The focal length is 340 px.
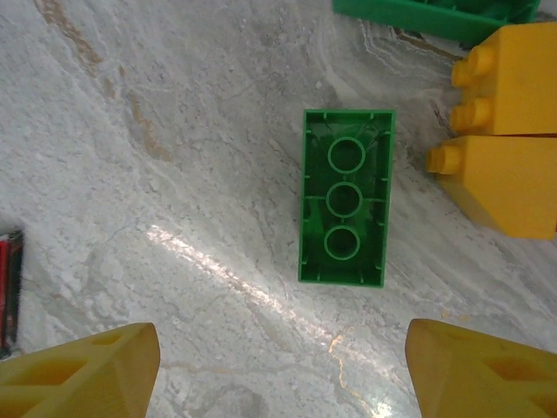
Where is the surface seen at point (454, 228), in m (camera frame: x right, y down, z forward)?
(0.072, 0.008, 0.139)

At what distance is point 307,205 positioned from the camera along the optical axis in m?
0.132

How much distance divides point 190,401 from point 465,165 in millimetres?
165

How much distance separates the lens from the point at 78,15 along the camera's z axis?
15.1 centimetres

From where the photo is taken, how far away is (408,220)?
14.2 centimetres

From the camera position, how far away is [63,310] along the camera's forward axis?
0.174 m

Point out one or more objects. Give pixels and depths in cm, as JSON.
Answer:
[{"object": "green rectangular brick", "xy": [345, 197], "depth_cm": 12.8}]

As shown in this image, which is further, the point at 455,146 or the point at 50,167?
the point at 50,167

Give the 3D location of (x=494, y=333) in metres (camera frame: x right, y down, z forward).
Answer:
(0.091, 0.053, 0.142)

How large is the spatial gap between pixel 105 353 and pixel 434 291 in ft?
0.413

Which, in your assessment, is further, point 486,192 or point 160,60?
point 160,60

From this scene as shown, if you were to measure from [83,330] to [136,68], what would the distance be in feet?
0.437

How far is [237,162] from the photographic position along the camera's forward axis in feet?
0.491

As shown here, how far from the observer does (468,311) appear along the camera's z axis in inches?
5.62

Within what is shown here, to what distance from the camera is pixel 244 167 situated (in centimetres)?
14.9

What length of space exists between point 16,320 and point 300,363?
5.96 inches

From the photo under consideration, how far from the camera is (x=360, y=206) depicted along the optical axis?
0.123 m
